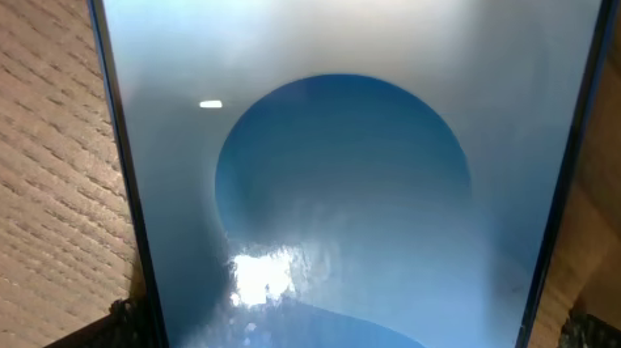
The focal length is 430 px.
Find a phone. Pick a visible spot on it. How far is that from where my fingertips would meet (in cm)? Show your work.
Where the fingertips would meet: pixel (354, 334), depth ≈ 9.5 cm
Phone: pixel (350, 84), depth ≈ 6.9 cm
Forward = object depth - fingertip depth = 6.9 - 9.5 = -2.6 cm
Right of the fingertips ≈ 0.0 cm
Down from the fingertips ≈ -5.0 cm
Distance = √(forward² + right² + down²) = √((-2.6)² + 0.0² + (-5.0)²) = 5.6 cm
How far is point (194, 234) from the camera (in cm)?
8.0
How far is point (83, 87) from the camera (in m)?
0.074
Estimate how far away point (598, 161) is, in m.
0.080
